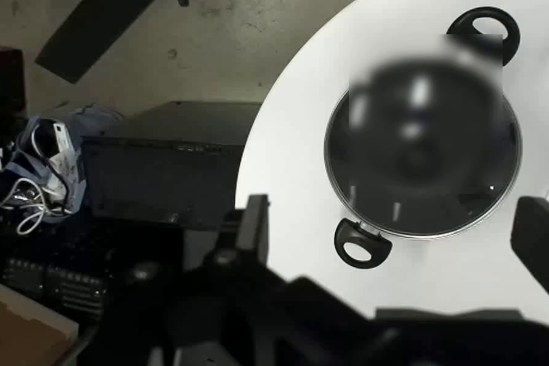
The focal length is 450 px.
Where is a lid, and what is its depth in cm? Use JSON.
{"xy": [422, 149], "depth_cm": 65.8}
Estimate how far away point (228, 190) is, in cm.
111.9
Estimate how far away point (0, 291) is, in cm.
130.1
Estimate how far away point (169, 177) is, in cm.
114.9
